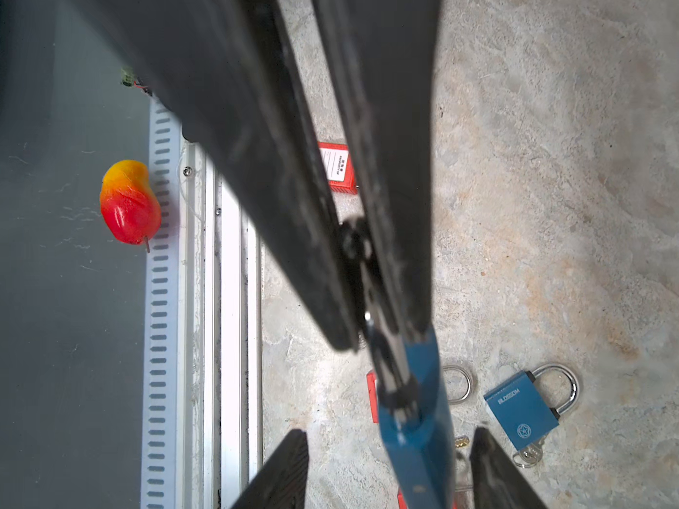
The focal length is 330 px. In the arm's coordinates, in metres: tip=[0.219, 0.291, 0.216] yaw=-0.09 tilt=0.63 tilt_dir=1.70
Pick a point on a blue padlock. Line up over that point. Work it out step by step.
Blue padlock: pixel (524, 414)
Going straight down, the gripper lands at: (412, 356)
Error right in the image ≈ 0.089 m
Error up in the image ≈ -0.038 m
Image right, in the arm's axes = (cos(yaw), sin(yaw)) = (cos(-0.09), sin(-0.09)) = (0.996, -0.090)
Image up, in the arm's axes = (-sin(yaw), cos(yaw)) = (0.090, 0.996)
Move = error right × image right + error up × image up = 0.089 × (0.996, -0.090) + (-0.038) × (0.090, 0.996) = (0.085, -0.046) m
Target = tip + move = (0.219, 0.291) + (0.085, -0.046) = (0.304, 0.245) m
Distance to move = √(0.085² + (-0.046)²) = 0.097 m
Lined up before moving (within 0.02 m)? 0.097 ≥ 0.02, so no
